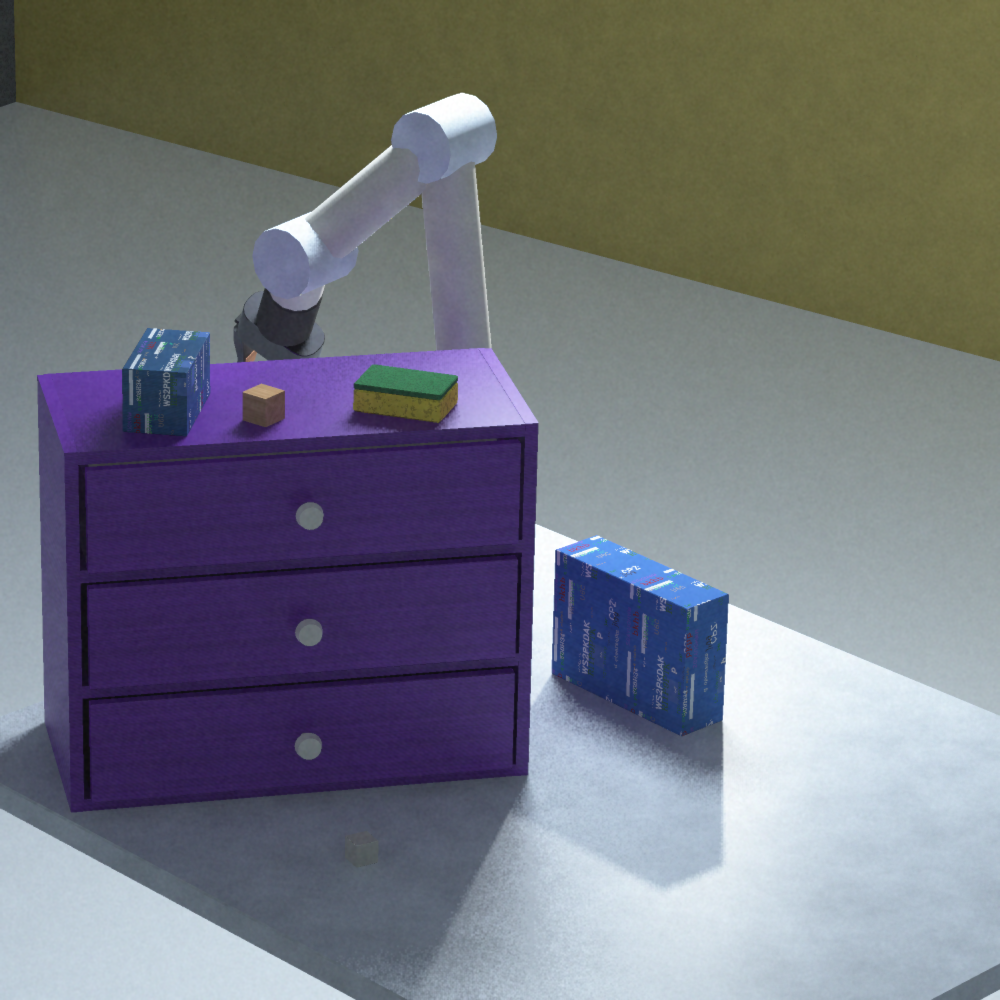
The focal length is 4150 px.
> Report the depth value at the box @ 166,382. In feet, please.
~13.4 ft
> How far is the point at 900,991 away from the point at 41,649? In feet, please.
~9.4 ft
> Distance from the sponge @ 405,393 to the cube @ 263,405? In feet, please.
~0.5 ft
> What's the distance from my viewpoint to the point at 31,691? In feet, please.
~21.0 ft
